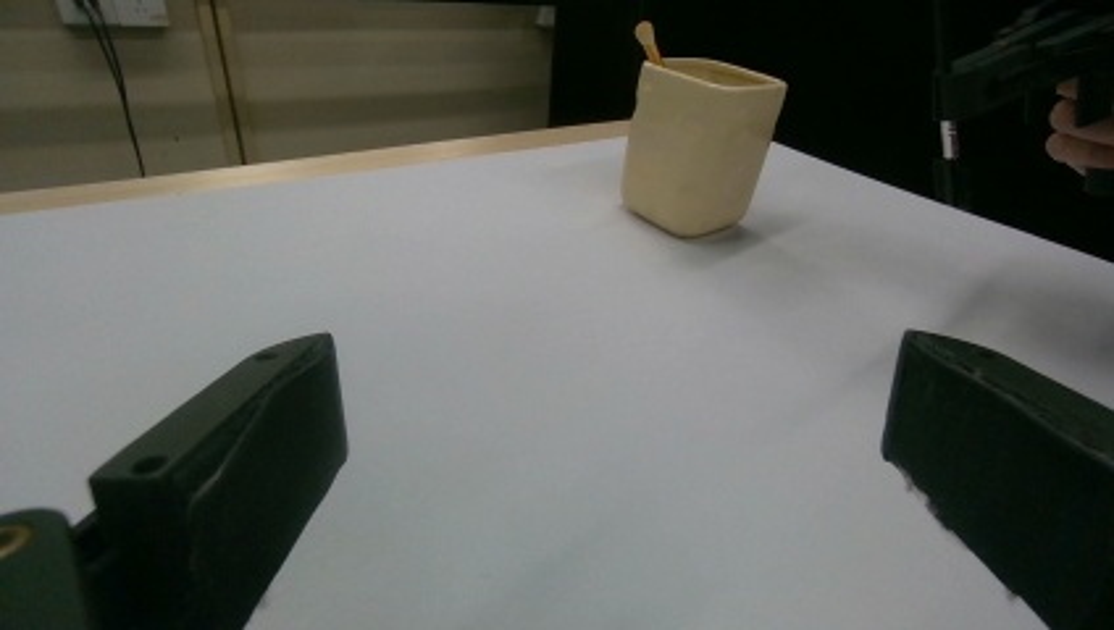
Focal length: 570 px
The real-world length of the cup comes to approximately 0.139 metres.
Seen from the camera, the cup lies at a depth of 0.380 metres.
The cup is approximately 0.098 metres in width.
